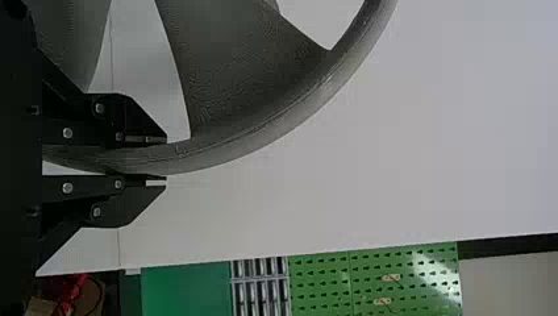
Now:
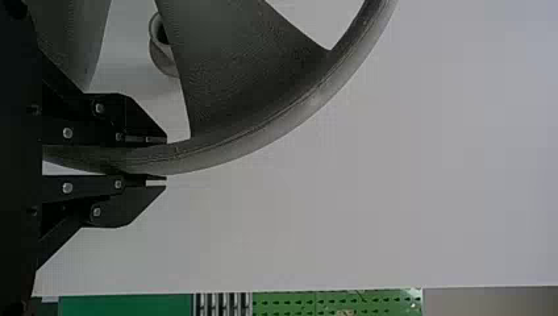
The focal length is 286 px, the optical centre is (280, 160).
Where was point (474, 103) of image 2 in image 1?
[523, 54]
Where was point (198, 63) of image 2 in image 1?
moved
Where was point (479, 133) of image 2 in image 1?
[531, 83]
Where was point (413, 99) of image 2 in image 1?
[462, 56]
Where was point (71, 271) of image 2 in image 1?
[152, 243]
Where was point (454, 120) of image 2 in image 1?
[505, 73]
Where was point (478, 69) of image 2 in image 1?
[524, 21]
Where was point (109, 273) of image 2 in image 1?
[187, 242]
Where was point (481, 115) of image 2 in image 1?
[531, 65]
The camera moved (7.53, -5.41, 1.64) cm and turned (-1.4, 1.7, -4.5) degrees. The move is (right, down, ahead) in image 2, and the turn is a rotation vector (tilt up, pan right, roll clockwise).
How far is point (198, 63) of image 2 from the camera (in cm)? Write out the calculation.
Match in image 1: it moved, so can't triangulate
Estimated depth ≈ 14.9 cm
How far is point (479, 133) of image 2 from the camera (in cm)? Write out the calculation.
Match in image 1: (531, 83)
Lens distortion: small
With the camera's turn undone = (531, 83) rotated by (1.4, -1.7, 4.5) degrees = (523, 97)
Shift in x = 523 - 479 = 44 px
Pixels from centre = 523 - 280 = 243 px
Depth = (focal length * move right - pixels from centre * move ahead) / shift = (286 * 7.53 - 243 * 1.64) / 44 = (2153.58 - 398.52) / 44 = 1755.06 / 44 = 39.9 cm
